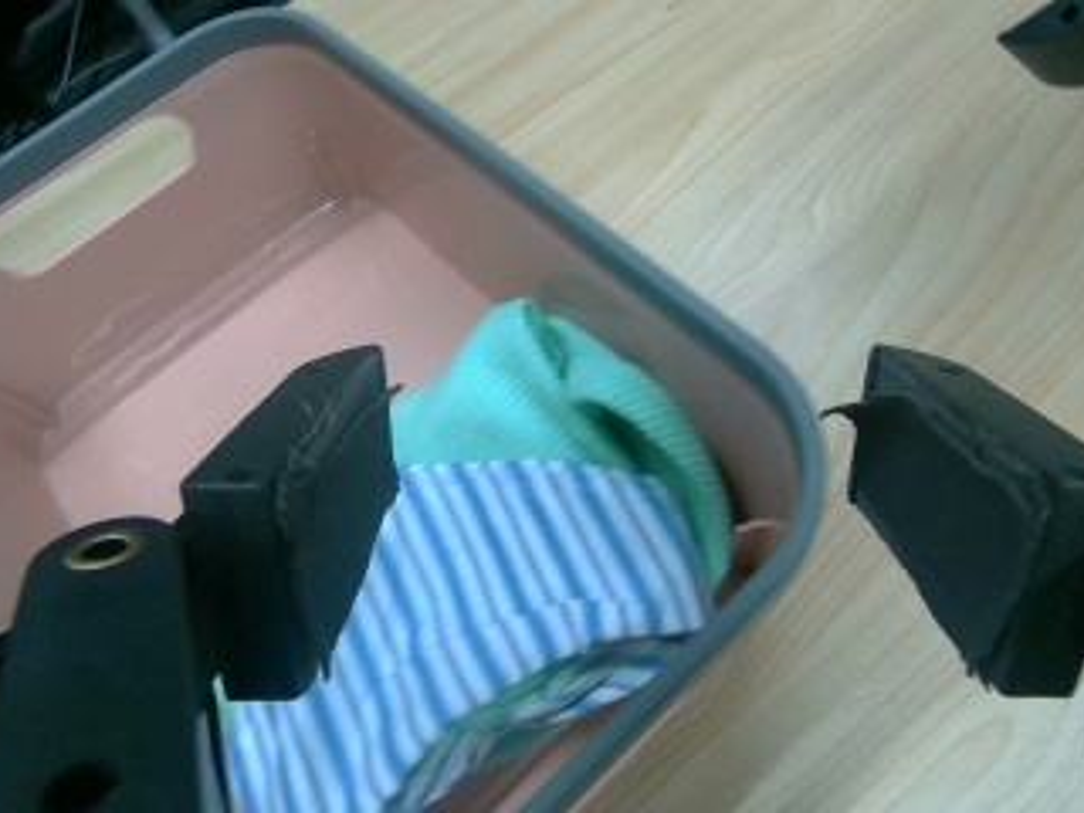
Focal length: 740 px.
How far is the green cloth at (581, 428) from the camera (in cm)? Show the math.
Real size ≈ 9.1 cm
Opposite edges: (446, 375), (720, 483)
Apparent size = √((720 - 446)² + (483 - 375)²) = 295 px
Distance from the camera = focal length · real size / apparent size = 740 · 9.1 / 295 = 22.8 cm
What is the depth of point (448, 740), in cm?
18.7
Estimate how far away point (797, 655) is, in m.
0.216
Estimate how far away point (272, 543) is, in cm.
7.2
